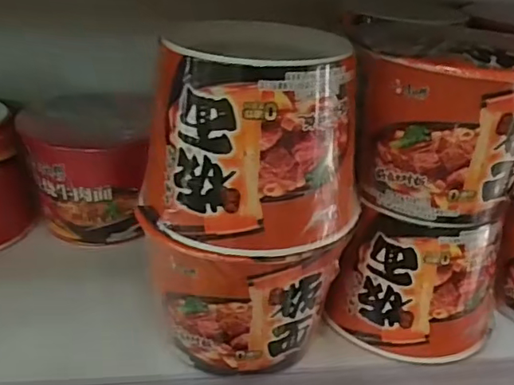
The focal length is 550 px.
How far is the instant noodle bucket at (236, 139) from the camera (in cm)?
33.6
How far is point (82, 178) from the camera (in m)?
0.459
